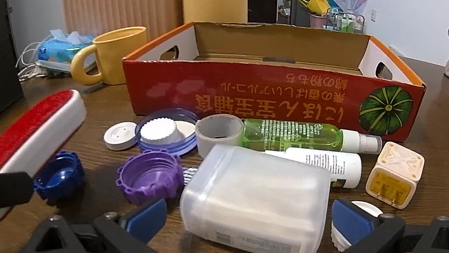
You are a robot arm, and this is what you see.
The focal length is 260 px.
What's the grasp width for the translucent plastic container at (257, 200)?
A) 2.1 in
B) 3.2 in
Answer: B
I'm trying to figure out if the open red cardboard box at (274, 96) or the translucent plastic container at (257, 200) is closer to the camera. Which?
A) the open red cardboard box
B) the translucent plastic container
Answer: B
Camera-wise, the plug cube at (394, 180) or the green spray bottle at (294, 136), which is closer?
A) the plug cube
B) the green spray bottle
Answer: A
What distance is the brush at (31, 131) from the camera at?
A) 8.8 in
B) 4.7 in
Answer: B
